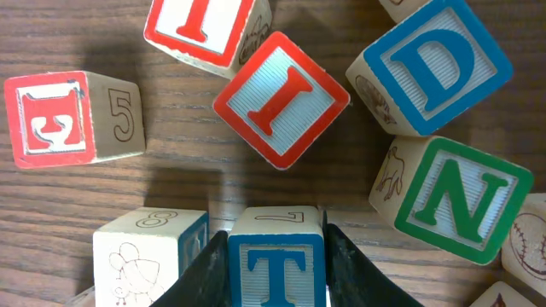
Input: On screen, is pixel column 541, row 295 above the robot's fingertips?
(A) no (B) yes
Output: (A) no
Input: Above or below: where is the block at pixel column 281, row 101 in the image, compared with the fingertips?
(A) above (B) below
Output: (A) above
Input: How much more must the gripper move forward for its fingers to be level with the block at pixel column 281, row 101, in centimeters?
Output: 0.8 centimeters
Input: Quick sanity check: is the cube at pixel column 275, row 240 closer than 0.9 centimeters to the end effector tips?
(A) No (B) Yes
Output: (A) No
